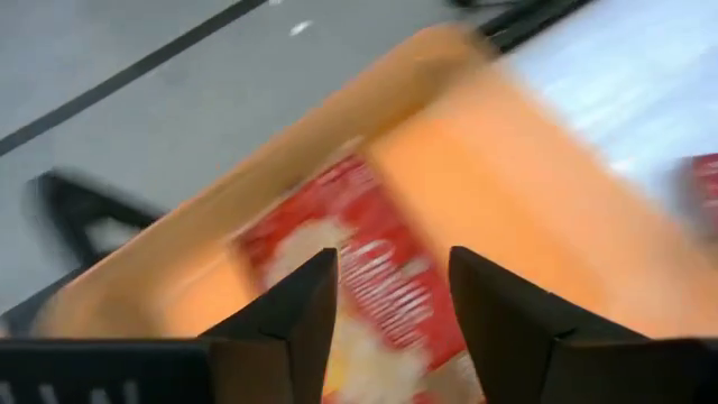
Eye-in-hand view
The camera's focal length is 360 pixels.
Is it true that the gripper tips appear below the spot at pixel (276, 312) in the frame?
No.

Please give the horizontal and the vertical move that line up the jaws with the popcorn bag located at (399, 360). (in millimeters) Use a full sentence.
Getting the TCP in line with the popcorn bag located at (399, 360) takes 10 mm to the right and 92 mm down.

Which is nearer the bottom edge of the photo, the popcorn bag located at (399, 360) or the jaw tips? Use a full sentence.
The popcorn bag located at (399, 360) is closer to the bottom edge than the jaw tips.

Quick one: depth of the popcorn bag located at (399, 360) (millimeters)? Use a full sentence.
Measured from the camera, the popcorn bag located at (399, 360) is 198 mm away.

